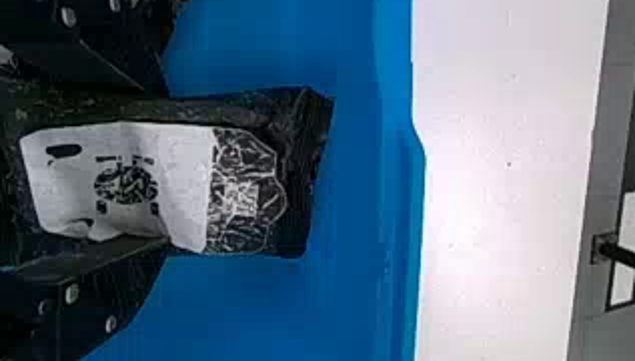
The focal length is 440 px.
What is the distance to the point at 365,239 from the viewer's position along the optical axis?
0.180m

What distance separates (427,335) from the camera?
280 mm

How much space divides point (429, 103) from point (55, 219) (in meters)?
0.188

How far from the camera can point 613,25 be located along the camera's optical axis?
4.107 ft

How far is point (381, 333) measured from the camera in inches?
7.21

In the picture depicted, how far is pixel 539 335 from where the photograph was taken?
315 mm

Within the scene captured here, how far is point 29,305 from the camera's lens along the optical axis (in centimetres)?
10.5

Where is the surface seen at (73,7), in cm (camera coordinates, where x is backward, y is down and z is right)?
(-11.2, -4.6, -6.5)

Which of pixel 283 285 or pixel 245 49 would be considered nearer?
pixel 245 49

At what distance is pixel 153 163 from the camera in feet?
0.521

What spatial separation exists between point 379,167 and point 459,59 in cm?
11.2

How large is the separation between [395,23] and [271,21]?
0.071 meters

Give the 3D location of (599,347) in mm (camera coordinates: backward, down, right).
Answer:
(-1580, 600, 1012)

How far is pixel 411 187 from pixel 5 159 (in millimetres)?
147

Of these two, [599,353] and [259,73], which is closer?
[259,73]

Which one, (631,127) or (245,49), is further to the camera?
(631,127)

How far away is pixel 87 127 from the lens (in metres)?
0.150

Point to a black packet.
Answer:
(239, 187)
